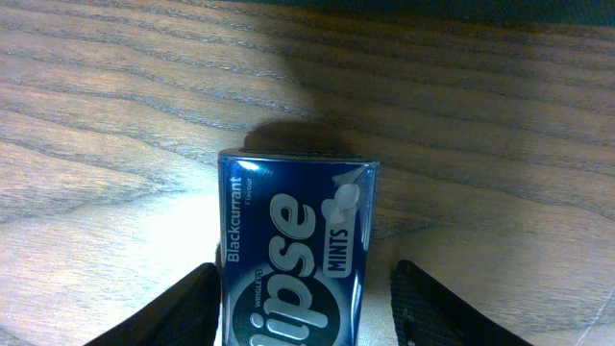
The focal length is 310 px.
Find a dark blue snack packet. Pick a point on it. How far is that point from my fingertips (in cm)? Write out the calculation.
Where the fingertips would meet: pixel (303, 286), depth ≈ 9.5 cm
Dark blue snack packet: pixel (298, 196), depth ≈ 7.2 cm
Ahead = object depth - fingertip depth = 7.2 - 9.5 = -2.3 cm
Right of the fingertips ≈ -0.1 cm
Down from the fingertips ≈ -2.9 cm
Distance = sqrt(ahead^2 + right^2 + down^2) = sqrt((-2.3)^2 + (-0.1)^2 + (-2.9)^2) = 3.7 cm
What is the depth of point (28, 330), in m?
0.11
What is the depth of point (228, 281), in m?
0.08
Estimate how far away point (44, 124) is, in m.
0.10
